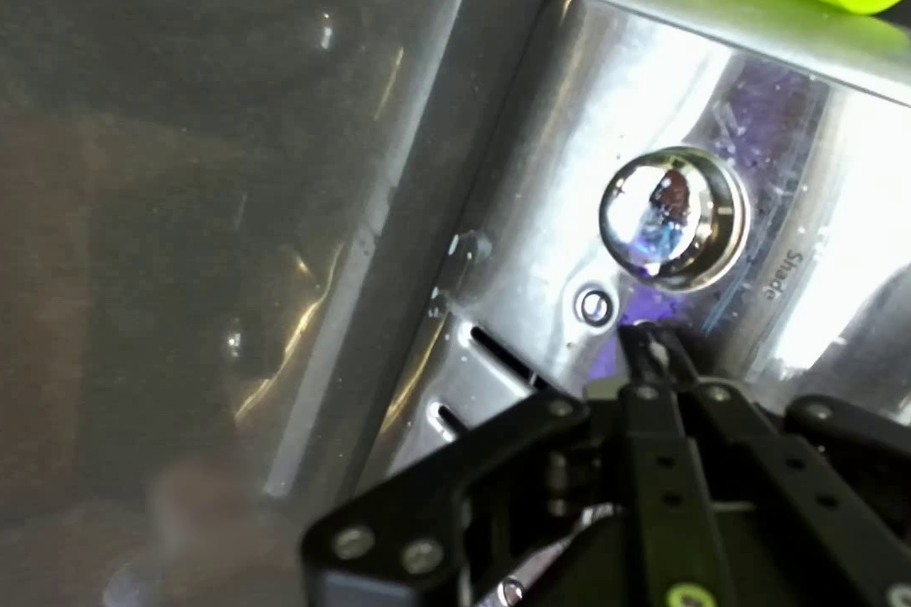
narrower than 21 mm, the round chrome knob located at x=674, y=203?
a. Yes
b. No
b.
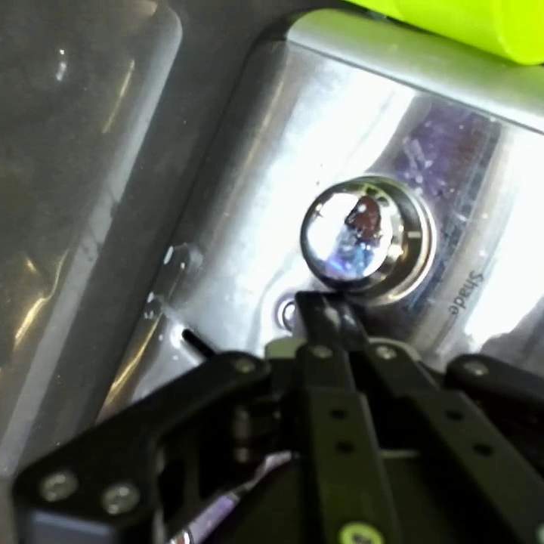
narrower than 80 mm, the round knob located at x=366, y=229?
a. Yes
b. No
a.
